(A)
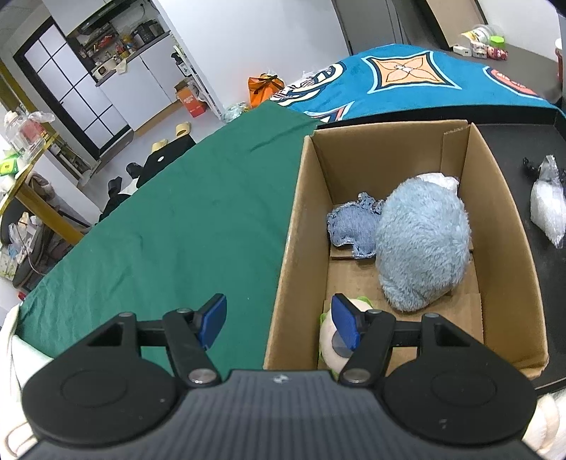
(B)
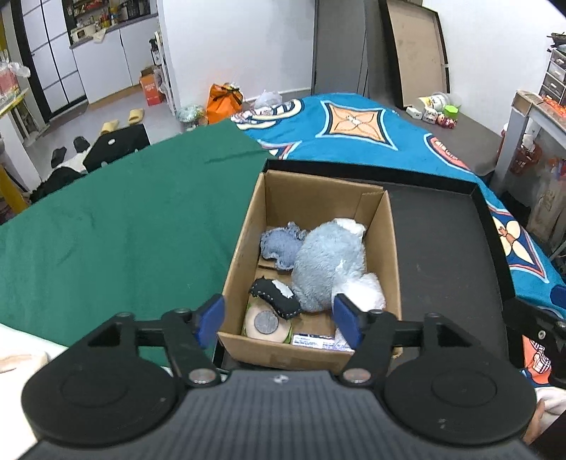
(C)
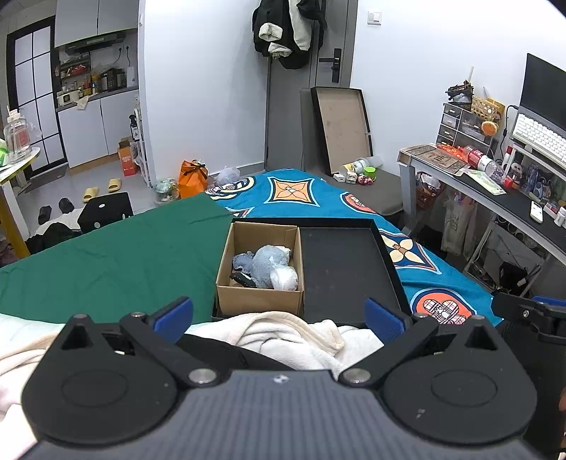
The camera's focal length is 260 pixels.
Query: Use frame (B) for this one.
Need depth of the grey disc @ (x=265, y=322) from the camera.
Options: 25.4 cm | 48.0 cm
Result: 25.4 cm
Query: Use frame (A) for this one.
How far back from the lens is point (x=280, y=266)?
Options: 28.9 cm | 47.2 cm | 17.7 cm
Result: 28.9 cm
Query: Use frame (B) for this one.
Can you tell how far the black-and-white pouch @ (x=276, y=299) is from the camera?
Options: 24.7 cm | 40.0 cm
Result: 24.7 cm
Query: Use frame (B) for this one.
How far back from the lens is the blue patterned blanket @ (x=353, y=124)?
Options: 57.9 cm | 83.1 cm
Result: 57.9 cm
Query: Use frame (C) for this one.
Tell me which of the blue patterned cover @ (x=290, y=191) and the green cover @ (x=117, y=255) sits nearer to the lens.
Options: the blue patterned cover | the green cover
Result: the green cover
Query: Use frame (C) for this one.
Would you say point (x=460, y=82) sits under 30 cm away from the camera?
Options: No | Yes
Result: No
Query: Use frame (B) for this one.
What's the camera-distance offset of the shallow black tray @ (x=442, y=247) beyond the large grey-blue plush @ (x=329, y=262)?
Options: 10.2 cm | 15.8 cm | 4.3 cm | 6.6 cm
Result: 10.2 cm
